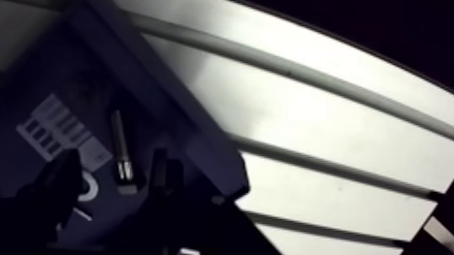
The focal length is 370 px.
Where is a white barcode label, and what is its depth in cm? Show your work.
Position in the image: (53, 132)
Edge pixels: (33, 111), (93, 171)
Size in the image = √((93 − 33)² + (171 − 111)²) = 85 px
Physical size ≈ 4.9 cm
Depth = focal length × physical size ÷ size in the image = 370 × 4.9 ÷ 85 = 21.3 cm
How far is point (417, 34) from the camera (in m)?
1.00
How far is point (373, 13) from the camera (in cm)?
96.9
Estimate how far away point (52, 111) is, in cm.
19.6
